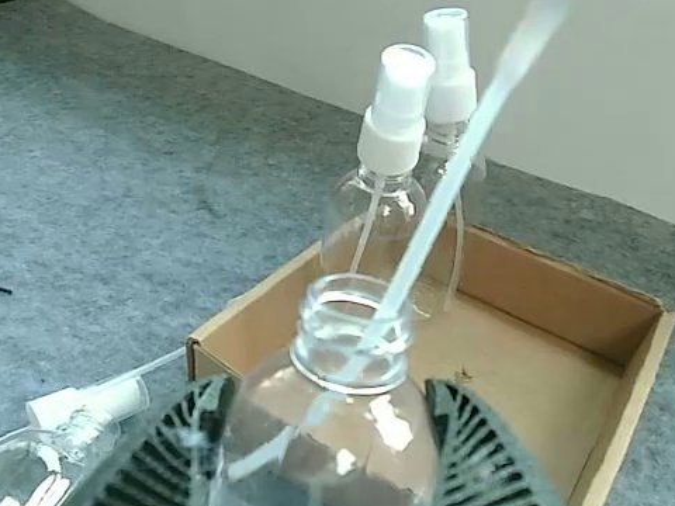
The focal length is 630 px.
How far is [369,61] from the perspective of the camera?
0.506 metres

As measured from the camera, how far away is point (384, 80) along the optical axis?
21.1cm

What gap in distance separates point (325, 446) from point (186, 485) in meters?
0.022

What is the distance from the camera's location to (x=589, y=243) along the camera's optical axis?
0.401 meters

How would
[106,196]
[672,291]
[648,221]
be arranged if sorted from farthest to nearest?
[648,221]
[106,196]
[672,291]

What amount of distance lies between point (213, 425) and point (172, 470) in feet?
0.043

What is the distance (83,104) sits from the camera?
0.491 metres

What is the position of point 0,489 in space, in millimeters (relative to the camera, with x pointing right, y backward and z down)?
(-120, -227, 85)

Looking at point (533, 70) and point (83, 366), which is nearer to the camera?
point (83, 366)

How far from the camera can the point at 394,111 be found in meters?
0.212

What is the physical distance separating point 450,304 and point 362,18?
0.264 metres

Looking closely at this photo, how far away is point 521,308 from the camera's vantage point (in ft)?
1.071

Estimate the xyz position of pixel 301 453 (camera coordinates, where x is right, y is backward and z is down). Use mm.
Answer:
(-6, -102, 32)

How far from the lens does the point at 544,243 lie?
39.6 centimetres

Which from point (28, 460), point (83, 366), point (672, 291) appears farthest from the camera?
point (672, 291)

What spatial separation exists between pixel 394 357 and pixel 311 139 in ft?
1.294

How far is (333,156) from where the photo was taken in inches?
18.26

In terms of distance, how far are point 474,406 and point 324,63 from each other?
463 millimetres

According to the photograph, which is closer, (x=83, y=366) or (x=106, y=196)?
(x=83, y=366)

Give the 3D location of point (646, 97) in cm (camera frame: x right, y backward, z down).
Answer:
(19.8, -40.7, -10.0)

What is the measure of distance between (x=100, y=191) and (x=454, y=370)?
9.56 inches

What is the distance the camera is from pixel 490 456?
0.095 m
